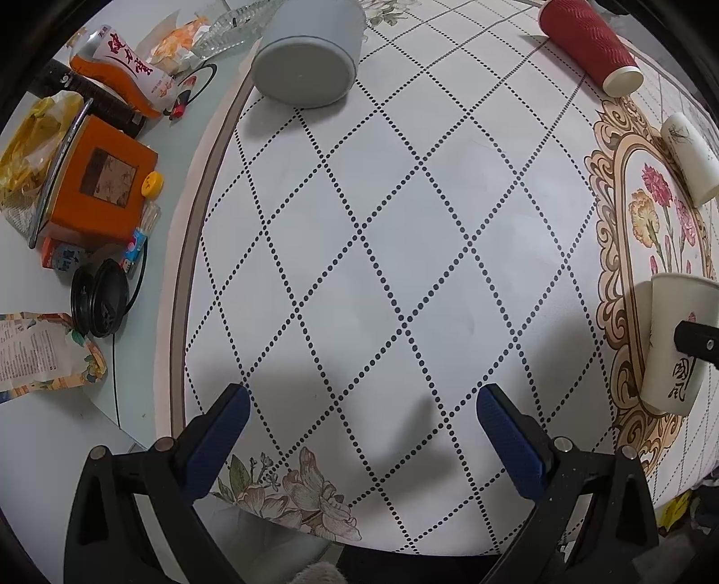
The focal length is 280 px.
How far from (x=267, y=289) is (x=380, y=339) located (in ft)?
0.267

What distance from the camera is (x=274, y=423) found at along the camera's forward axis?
16.9 centimetres

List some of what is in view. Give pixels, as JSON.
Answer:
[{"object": "black round case", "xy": [101, 303]}, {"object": "orange box", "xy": [99, 184]}]

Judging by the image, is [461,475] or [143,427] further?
[143,427]

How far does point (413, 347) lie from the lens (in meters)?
0.155

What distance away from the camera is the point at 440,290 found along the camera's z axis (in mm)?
155

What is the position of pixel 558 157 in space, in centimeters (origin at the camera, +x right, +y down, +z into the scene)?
(14.4, -10.8, 14.2)

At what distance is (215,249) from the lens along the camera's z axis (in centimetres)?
18.8

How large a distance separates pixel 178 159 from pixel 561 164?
35.2 centimetres

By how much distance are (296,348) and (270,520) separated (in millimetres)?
152

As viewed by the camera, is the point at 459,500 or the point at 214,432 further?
the point at 459,500

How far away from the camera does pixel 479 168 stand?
0.505 ft

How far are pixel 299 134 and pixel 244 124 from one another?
0.067 meters

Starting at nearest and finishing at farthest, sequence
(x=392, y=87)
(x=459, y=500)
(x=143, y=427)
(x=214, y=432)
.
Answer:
(x=214, y=432) < (x=459, y=500) < (x=392, y=87) < (x=143, y=427)

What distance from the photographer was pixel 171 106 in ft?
0.759

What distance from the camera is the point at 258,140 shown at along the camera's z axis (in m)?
0.189

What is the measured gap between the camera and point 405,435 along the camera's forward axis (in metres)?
0.152

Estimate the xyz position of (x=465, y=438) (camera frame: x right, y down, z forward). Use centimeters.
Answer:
(6.3, 8.1, 14.5)
